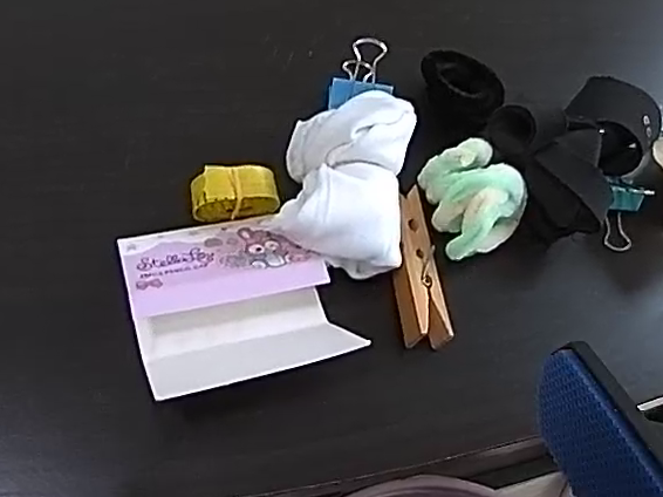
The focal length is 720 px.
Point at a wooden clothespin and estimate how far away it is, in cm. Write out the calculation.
Pixel: (417, 279)
Opposite edges: (400, 221), (431, 345)
Size in the image = sqrt((431 - 400)**2 + (345 - 221)**2) = 128 px
Actual size ~ 4.5 cm
Depth = focal length * actual size / size in the image = 720 * 4.5 / 128 = 25.3 cm
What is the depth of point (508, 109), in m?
0.268
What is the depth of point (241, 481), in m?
0.208
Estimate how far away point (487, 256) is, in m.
0.259
